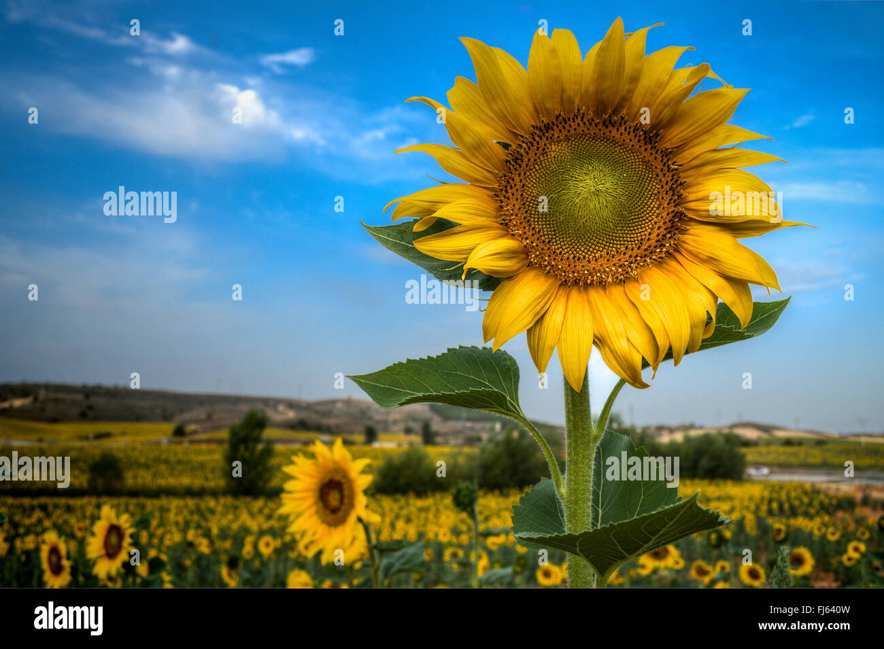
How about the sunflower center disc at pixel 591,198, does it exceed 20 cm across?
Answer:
no
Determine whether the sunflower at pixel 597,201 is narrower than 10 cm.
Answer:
no
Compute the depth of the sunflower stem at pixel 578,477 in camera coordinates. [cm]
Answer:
About 49.9 cm.
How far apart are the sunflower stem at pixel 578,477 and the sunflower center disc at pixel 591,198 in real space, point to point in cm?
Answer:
Straight line: 18.0 cm.
